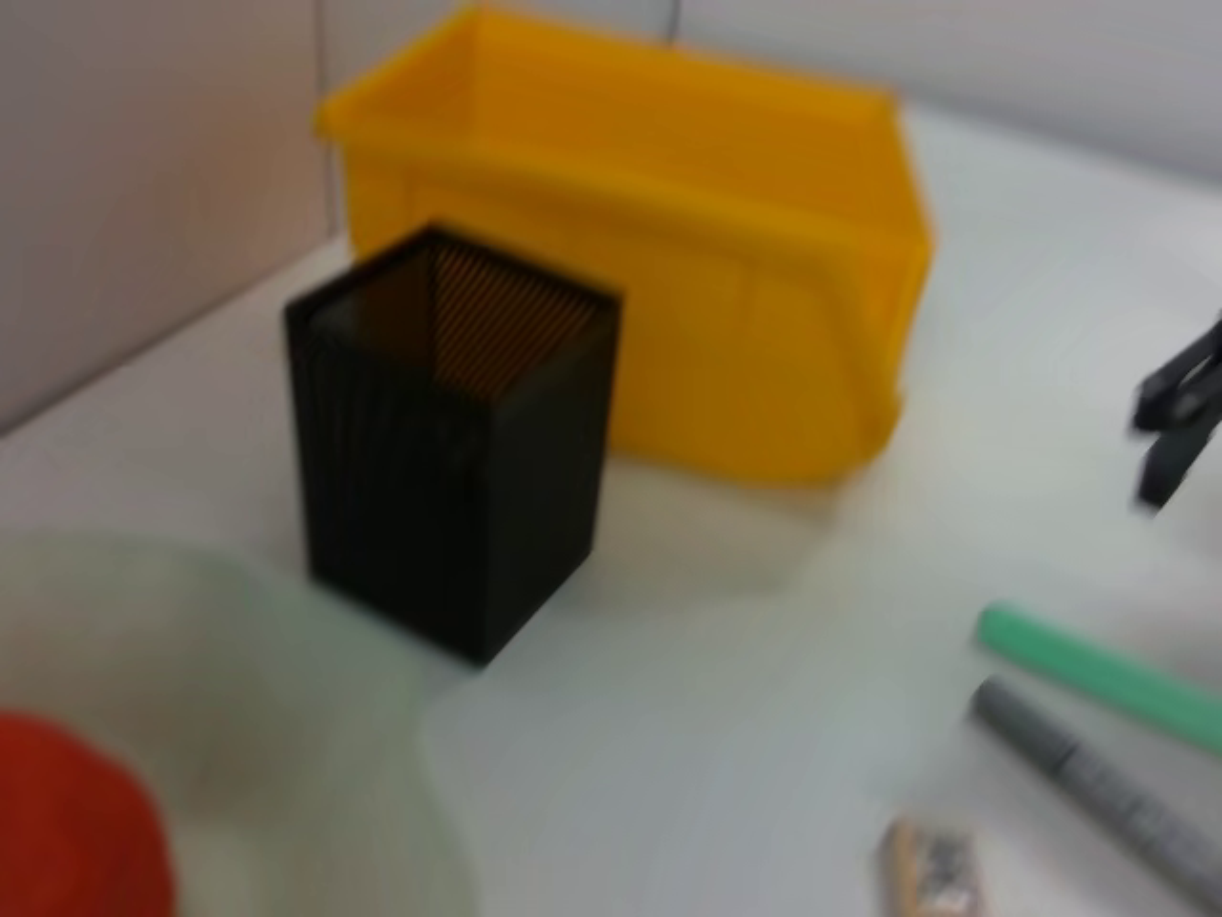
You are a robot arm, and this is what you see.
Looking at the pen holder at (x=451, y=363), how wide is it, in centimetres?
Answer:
My estimate is 9.8 centimetres.
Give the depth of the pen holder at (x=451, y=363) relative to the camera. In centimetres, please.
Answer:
The camera is 39.9 centimetres from the pen holder at (x=451, y=363).
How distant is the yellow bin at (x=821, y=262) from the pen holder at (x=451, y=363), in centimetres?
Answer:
Approximately 12.8 centimetres.
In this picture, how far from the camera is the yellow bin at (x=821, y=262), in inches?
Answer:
The camera is 14.7 inches from the yellow bin at (x=821, y=262).
